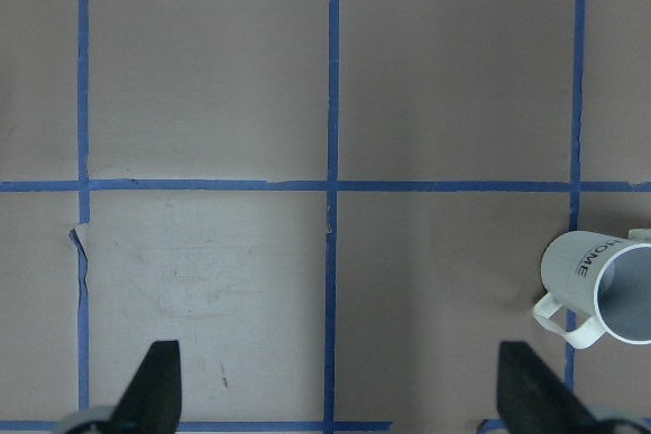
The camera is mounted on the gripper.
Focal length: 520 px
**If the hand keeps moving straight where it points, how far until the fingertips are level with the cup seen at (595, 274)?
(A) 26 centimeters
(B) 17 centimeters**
(A) 26 centimeters

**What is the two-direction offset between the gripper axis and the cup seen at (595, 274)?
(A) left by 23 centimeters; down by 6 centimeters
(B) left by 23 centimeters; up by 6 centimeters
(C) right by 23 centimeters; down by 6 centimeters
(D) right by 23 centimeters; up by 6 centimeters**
(C) right by 23 centimeters; down by 6 centimeters

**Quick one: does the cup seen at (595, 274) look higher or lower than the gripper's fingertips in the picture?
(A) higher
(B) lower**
(A) higher

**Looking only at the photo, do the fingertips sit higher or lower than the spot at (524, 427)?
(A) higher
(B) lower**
(A) higher

